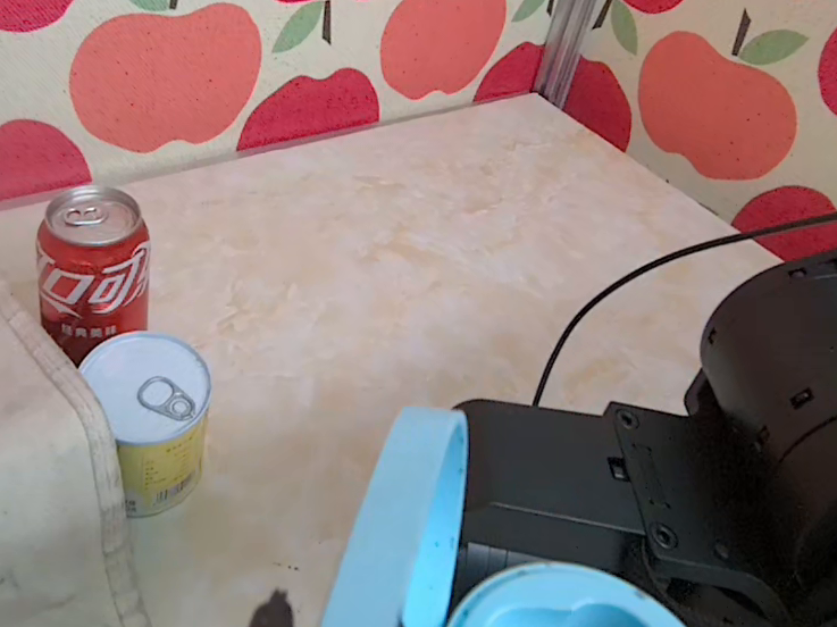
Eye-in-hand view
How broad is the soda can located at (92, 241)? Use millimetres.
61 millimetres
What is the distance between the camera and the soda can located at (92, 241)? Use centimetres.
42.7 centimetres
